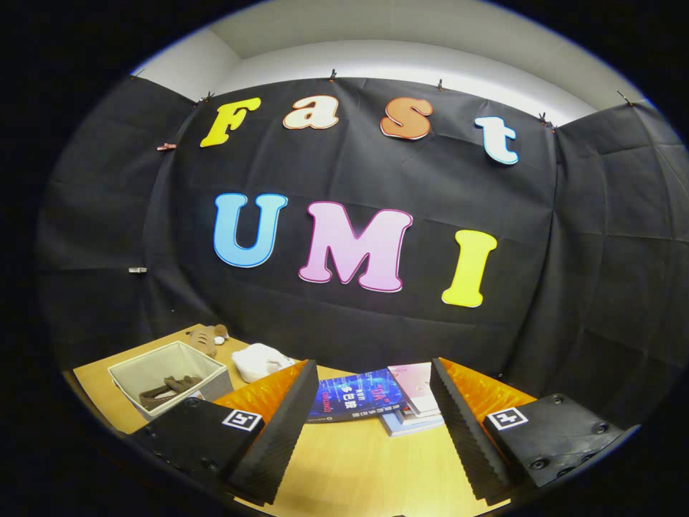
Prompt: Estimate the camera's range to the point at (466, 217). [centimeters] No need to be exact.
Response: 73

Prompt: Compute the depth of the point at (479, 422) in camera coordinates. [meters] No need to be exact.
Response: 0.06

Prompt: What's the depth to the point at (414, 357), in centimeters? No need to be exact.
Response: 79

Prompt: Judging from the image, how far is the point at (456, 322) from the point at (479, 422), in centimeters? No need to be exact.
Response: 82

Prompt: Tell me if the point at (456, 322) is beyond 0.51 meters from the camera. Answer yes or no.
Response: yes

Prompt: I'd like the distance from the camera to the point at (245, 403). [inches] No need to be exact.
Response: 3

